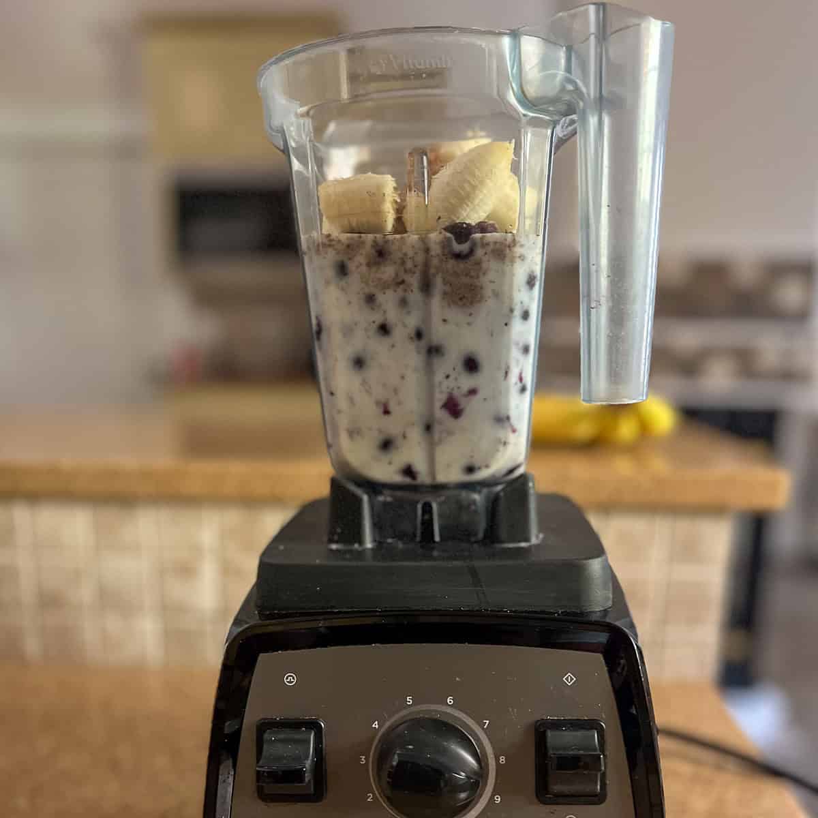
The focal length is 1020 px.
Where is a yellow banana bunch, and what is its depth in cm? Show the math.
Position in the image: (598, 420)
Endpoints: (532, 422), (676, 420)
Size in the image = √((676 − 532)² + (422 − 420)²) = 144 px
Actual size ≈ 13.8 cm
Depth = focal length × actual size ÷ size in the image = 1020 × 13.8 ÷ 144 = 97.8 cm
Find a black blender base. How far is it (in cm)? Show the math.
Position in the image: (437, 564)
Endpoints: (261, 560), (604, 553)
Size in the image = √((604 − 261)² + (560 − 553)²) = 343 px
Actual size ≈ 15.9 cm
Depth = focal length × actual size ÷ size in the image = 1020 × 15.9 ÷ 343 = 47.3 cm
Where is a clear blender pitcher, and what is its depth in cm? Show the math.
Position in the image: (467, 226)
Endpoints: (396, 482), (523, 30)
Size in the image = √((523 − 396)² + (482 − 30)²) = 470 px
Actual size ≈ 22.8 cm
Depth = focal length × actual size ÷ size in the image = 1020 × 22.8 ÷ 470 = 49.5 cm
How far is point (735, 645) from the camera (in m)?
1.20
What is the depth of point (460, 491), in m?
0.51
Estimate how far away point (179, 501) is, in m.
0.84
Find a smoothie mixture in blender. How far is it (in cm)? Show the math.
Position in the image: (425, 316)
Endpoints: (422, 483), (430, 147)
Size in the image = √((430 − 422)² + (483 − 147)²) = 336 px
Actual size ≈ 16.5 cm
Depth = focal length × actual size ÷ size in the image = 1020 × 16.5 ÷ 336 = 50.1 cm
